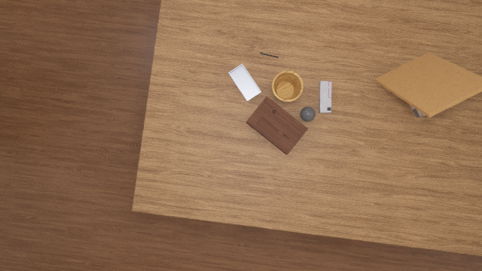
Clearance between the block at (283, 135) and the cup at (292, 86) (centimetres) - 1.3 centimeters
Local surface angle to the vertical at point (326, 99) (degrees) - 90°
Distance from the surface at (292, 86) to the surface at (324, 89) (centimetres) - 9.1 centimeters
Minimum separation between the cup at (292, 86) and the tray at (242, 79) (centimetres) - 3.6 centimeters
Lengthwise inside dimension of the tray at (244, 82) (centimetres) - 9.3 centimeters
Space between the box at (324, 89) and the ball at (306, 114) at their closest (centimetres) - 1.2 centimeters
